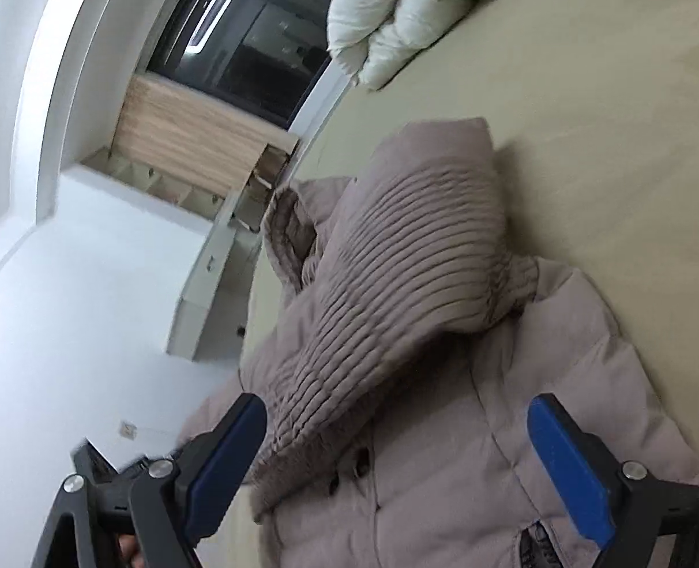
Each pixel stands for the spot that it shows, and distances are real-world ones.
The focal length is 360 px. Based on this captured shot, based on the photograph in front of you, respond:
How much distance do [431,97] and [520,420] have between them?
0.522 metres

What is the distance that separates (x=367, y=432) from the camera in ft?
0.812

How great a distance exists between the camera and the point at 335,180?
0.508m

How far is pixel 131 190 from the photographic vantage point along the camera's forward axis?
99.02 inches

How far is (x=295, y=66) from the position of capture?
2.963m

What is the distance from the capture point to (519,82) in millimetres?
287

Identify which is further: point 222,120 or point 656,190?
point 222,120

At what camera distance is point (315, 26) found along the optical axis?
107.70 inches

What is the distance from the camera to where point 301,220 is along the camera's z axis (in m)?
0.607

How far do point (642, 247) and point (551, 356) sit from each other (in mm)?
70

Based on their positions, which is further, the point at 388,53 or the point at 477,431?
the point at 388,53

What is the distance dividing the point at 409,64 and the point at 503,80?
0.518 metres

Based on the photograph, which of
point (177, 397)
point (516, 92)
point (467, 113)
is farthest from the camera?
point (177, 397)

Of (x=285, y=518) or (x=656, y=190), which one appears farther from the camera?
(x=285, y=518)

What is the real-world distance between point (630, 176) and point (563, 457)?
156 mm

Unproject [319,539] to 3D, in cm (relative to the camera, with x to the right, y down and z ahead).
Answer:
(-3.1, 20.9, 23.6)

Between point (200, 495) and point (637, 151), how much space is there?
0.240 meters

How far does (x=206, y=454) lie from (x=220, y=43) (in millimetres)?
3739

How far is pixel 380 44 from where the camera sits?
74.4 cm

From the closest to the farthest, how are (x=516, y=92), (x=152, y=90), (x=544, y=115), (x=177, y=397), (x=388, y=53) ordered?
(x=544, y=115) → (x=516, y=92) → (x=388, y=53) → (x=177, y=397) → (x=152, y=90)

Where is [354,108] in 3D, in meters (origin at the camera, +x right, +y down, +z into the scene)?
(0.005, -0.568, 1.051)

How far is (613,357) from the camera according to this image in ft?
0.349

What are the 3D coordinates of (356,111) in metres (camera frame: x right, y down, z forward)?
(0.010, -0.523, 0.987)
